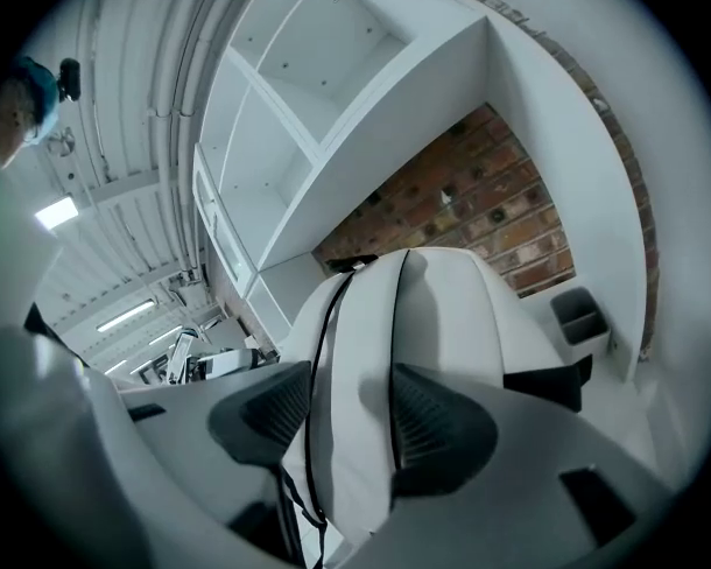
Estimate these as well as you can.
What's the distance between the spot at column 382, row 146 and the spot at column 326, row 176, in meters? Approximately 0.111m.
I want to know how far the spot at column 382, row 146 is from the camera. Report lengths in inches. Approximately 9.9in.
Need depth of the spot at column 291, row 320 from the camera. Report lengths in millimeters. Approximately 528mm.
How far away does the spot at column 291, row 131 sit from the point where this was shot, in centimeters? Approximately 22.5cm.
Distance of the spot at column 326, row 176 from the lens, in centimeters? Approximately 25.7cm.
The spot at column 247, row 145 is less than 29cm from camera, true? No.
